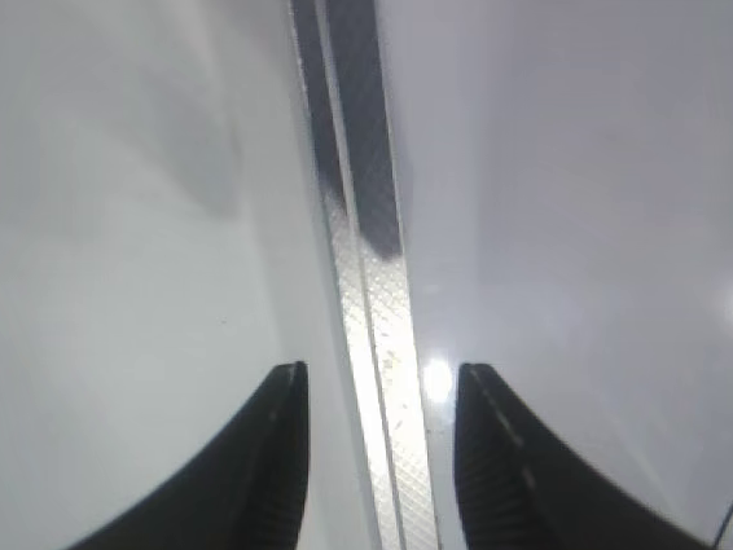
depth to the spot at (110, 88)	0.116 m
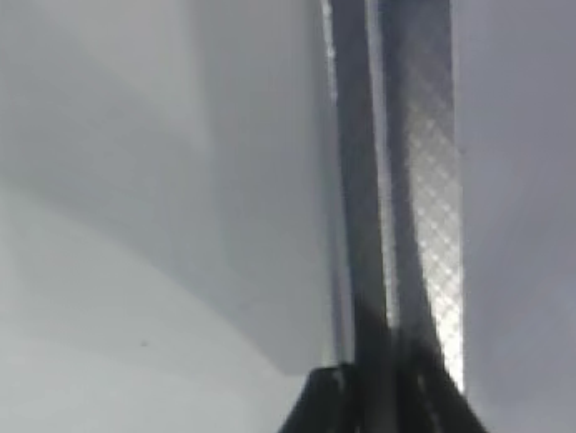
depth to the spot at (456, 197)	0.106 m
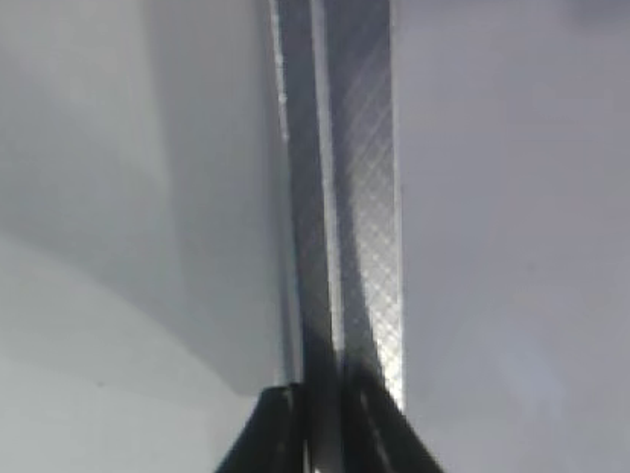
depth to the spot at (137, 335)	0.108 m
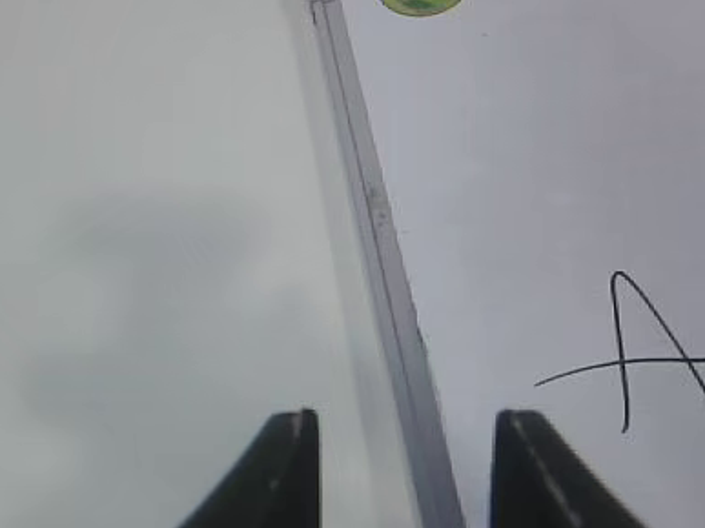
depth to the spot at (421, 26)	0.507 m
